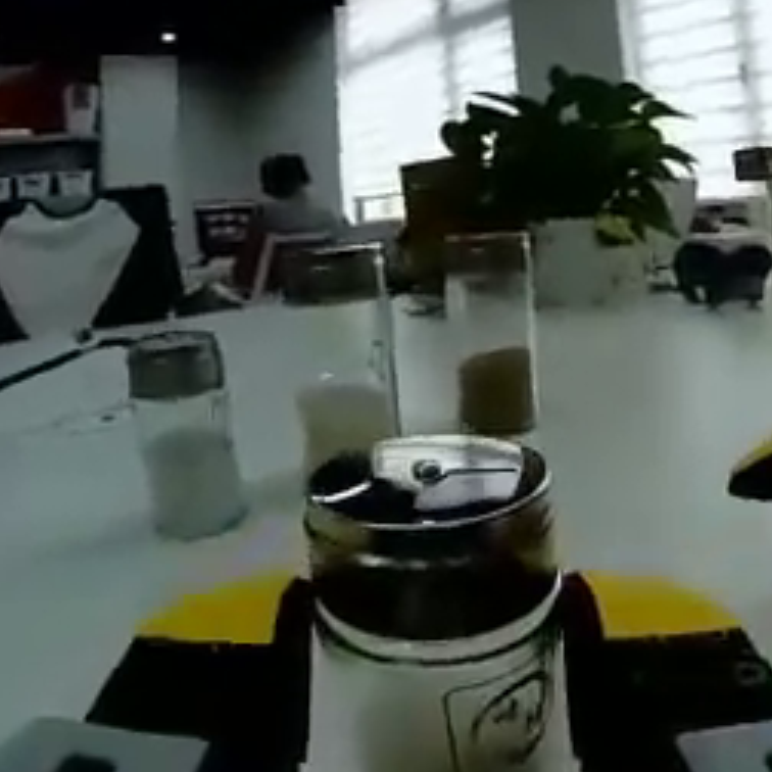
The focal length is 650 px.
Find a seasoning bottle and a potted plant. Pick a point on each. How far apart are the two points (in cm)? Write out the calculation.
Seasoning bottle: pixel (182, 405), depth: about 25.5 cm
Potted plant: pixel (568, 170), depth: about 93.3 cm
Difference in the image plane: about 37.7 cm
Depth difference = 93.3 - 25.5 = 67.8 cm
Total distance = sqrt(difference in the image plane^2 + depth difference^2) = sqrt(37.7^2 + 67.8^2) = 77.6 cm
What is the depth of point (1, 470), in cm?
32.9
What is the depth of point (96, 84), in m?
4.43
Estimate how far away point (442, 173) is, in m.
1.09
